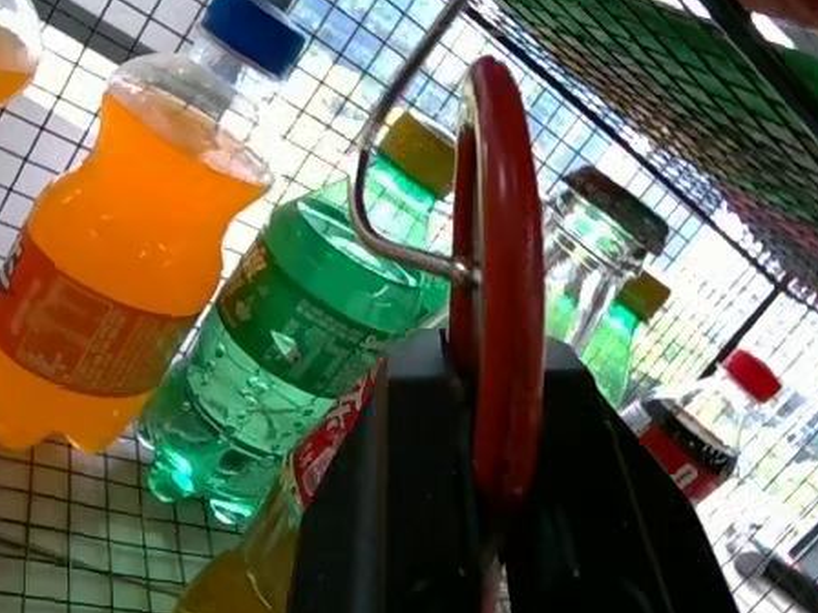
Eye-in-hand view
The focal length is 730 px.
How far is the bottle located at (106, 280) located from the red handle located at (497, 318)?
~19.0 centimeters

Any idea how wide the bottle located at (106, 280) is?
Close to 6.1 centimeters.

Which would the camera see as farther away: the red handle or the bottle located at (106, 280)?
The bottle, by depth.

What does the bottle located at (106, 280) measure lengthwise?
Roughly 17.2 centimeters.

